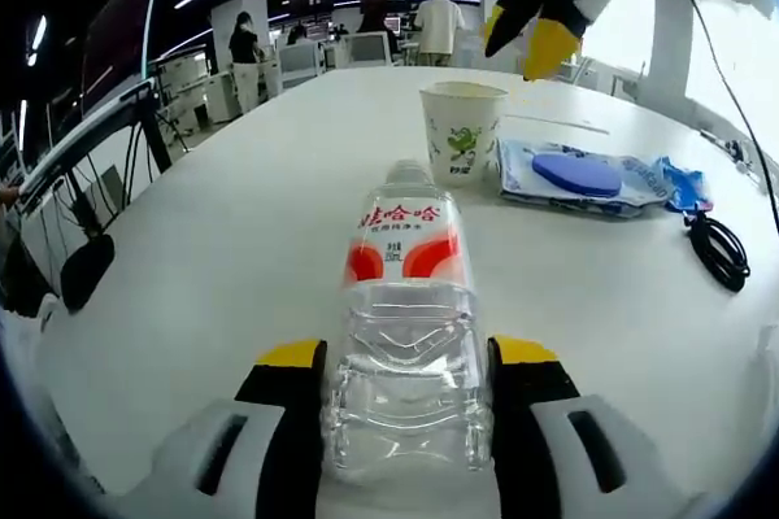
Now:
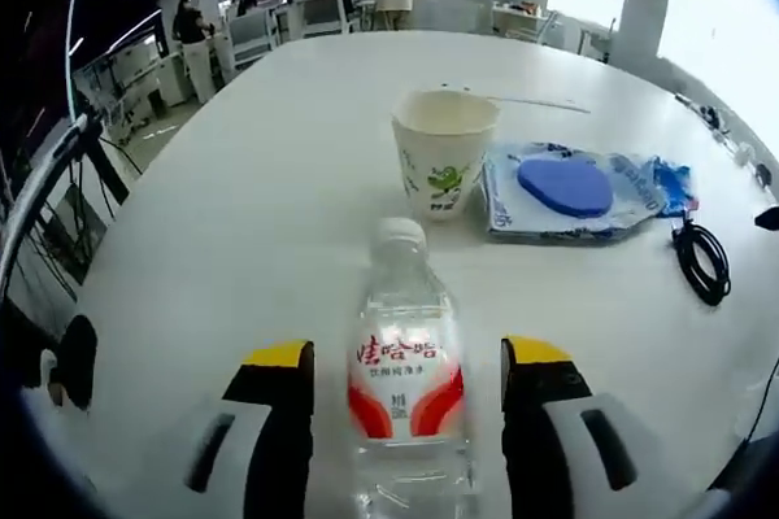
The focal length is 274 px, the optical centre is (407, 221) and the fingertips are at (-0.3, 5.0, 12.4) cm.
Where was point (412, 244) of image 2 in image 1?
[428, 173]
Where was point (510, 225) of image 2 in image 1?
[520, 190]
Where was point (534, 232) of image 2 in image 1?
[542, 198]
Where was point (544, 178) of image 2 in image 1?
[556, 165]
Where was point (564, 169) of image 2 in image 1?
[575, 162]
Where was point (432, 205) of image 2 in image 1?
[451, 168]
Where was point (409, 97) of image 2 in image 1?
[437, 83]
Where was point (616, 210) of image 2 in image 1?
[625, 195]
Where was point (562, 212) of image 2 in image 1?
[572, 190]
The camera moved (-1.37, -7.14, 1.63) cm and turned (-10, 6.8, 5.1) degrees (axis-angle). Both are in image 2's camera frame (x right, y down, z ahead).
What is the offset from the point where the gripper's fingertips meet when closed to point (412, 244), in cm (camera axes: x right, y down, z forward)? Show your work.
Same point in image 1: (428, 173)
Lens distortion: small
Corrected for the turn = (428, 173) rotated by (10, -6.8, -5.1) degrees = (389, 121)
Shift in y = 121 - 244 = -123 px
Pixels from centre = 121 - 221 = -100 px
Depth = (focal length · move down - pixels from centre · move ahead) / shift = (274 · (-7.14) - (-100) · 1.63) / (-123) = (-1956.36 - (-163)) / (-123) = -1793.36 / (-123) = 14.6 cm
Right of the camera = (x - centre x) · depth / focal length = (412 - 407) · 14.6 / 274 = 0.3 cm
Down from the camera = (y - centre y) · depth / focal length = (244 - 221) · 14.6 / 274 = 1.2 cm
From the fingertips = (right, down, depth) - fingertips = (0.3, 1.2, 14.6) - (-0.3, 5.0, 12.4) = (0.6, -3.8, 2.2) cm
Is that point where the fingertips would close? no
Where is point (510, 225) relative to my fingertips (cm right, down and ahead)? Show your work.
Same point in image 1: (520, 190)
Lens distortion: small
Corrected for the turn = (520, 190) rotated by (10, -6.8, -5.1) degrees = (482, 134)
Shift in y = 134 - 225 = -91 px
Pixels from centre = 134 - 221 = -87 px
Depth = (focal length · move down - pixels from centre · move ahead) / shift = (274 · (-7.14) - (-87) · 1.63) / (-91) = (-1956.36 - (-141.81)) / (-91) = -1814.55 / (-91) = 19.9 cm
Right of the camera ≈ 7.9 cm
Down from the camera ≈ 0.3 cm
From the fingertips = (right, down, depth) - fingertips = (7.9, 0.3, 19.9) - (-0.3, 5.0, 12.4) = (8.2, -4.7, 7.5) cm
Is that point where the fingertips would close? no
